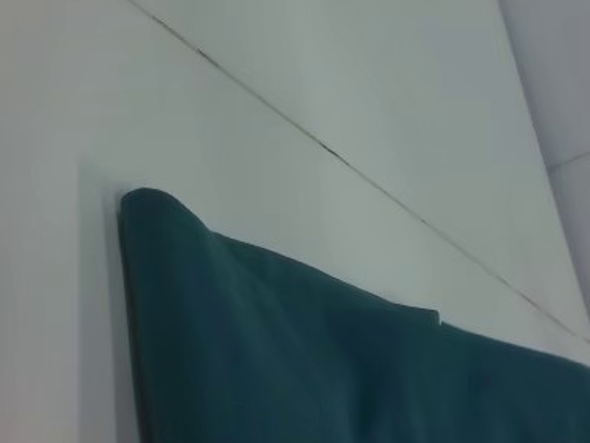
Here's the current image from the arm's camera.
I'd like to know the distance between the point at x=198, y=428 and the point at x=313, y=287. Measure in millimetres. Digits only.
Answer: 123
Depth ordering question: the point at x=514, y=295 in front of the point at x=575, y=36 relative to the camera?
Answer: yes
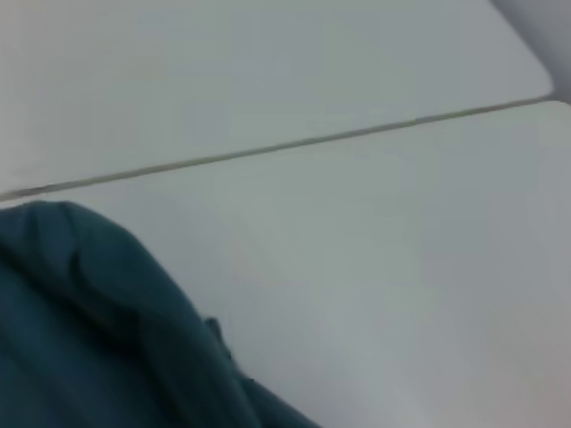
I'd like to know the distance between the point at x=529, y=6 and the point at x=561, y=326. Measure in millimetres. Digits only.
Answer: 299
Depth ordering question: the point at x=218, y=296 in front of the point at x=338, y=0 relative to the camera?
Answer: yes
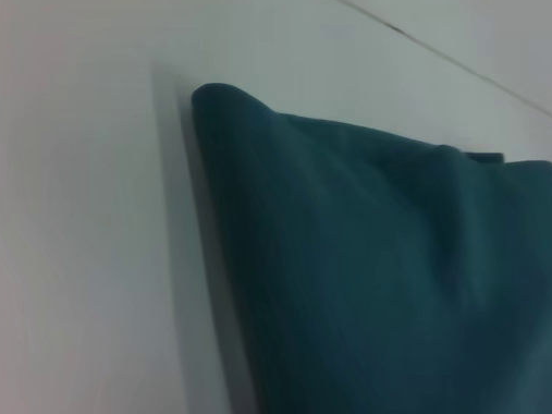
I'd like to know the distance between the point at x=156, y=73 and the point at x=388, y=58. Measure in millimetres. Digits only.
Answer: 181
Depth ordering question: the point at x=528, y=214 in front of the point at x=299, y=349 relative to the camera?
Answer: no
